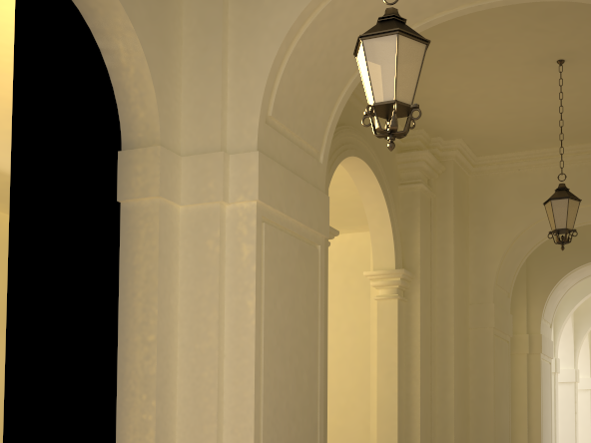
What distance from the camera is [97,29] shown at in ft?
25.5

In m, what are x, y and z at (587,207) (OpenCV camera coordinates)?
(5.04, -0.28, 15.06)

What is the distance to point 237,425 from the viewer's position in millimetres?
7297

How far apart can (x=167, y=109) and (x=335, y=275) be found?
14049mm

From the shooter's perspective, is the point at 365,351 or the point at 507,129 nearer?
the point at 507,129

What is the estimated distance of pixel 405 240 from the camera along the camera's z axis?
14.3 meters

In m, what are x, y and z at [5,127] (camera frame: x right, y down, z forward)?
(-4.71, -1.46, 15.40)

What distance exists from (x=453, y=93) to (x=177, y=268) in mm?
6692

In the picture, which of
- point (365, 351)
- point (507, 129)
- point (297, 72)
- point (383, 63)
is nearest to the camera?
point (383, 63)

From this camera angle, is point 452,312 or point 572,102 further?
point 452,312

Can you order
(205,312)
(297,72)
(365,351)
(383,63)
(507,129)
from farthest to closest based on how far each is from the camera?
(365,351)
(507,129)
(297,72)
(205,312)
(383,63)

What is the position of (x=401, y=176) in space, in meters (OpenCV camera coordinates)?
(1.74, -0.73, 14.62)

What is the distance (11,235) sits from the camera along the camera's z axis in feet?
22.1

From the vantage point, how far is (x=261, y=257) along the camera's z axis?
7.67 meters

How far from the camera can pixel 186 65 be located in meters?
8.22

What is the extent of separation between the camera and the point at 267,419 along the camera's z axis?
7.44 m

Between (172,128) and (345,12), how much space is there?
187cm

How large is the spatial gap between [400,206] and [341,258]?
24.1 ft

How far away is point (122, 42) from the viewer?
776 cm

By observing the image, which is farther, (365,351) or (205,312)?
(365,351)

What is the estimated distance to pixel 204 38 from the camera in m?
8.20

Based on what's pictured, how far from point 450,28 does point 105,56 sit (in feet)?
16.2

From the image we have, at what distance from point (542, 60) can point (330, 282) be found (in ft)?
34.9
